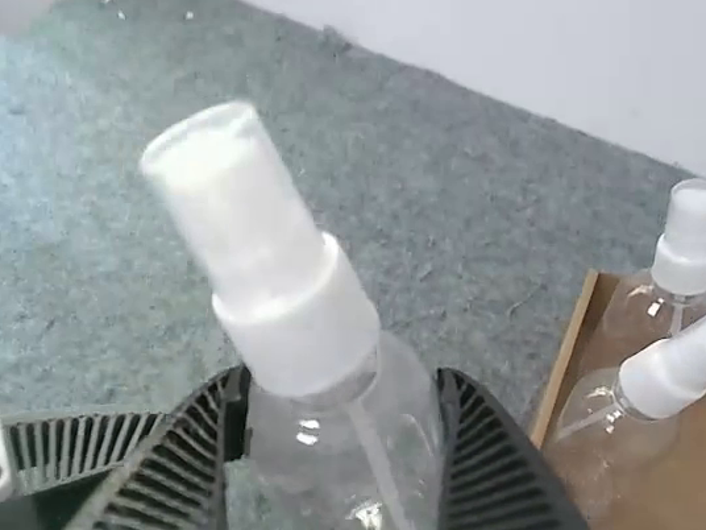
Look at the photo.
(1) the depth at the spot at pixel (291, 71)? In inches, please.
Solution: 21.8 inches
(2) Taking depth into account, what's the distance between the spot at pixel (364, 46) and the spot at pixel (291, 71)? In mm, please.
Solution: 74 millimeters
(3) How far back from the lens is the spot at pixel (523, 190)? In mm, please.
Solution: 446 millimeters
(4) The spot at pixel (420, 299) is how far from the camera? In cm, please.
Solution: 39.1 centimeters
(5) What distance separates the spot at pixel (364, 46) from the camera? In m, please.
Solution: 0.565 meters
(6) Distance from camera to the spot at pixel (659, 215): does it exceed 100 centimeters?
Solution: no
